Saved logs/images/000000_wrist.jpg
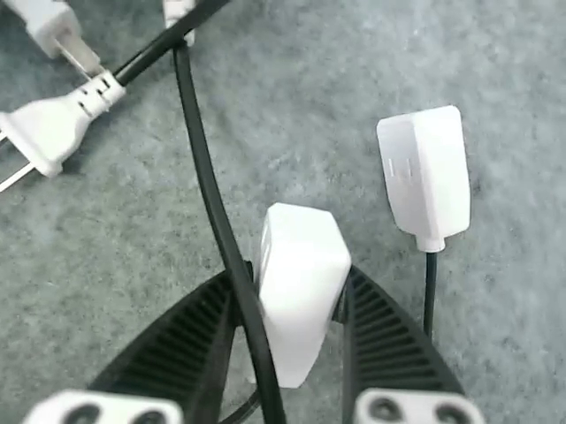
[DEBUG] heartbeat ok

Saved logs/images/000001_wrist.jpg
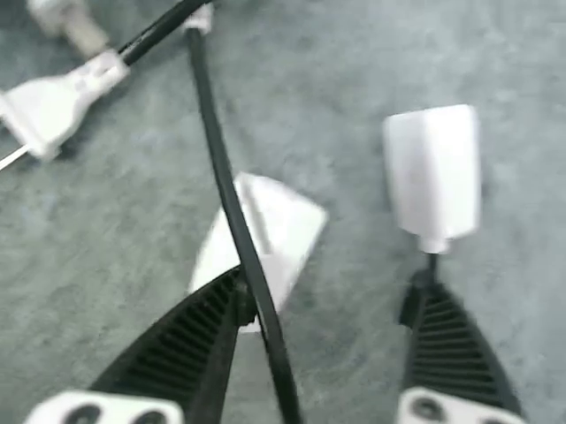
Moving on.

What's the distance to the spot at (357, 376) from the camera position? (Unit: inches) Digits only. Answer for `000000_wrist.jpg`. 3.3
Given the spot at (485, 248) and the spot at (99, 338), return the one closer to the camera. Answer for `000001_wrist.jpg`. spot at (99, 338)
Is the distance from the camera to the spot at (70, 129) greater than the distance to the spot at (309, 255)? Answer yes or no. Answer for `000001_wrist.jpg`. no
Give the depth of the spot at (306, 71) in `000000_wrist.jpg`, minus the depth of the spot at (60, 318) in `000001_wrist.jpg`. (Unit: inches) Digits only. 0.8
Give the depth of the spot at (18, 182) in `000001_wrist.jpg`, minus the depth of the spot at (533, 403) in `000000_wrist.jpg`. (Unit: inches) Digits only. -2.7
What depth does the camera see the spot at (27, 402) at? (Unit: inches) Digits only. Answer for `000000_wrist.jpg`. 5.6
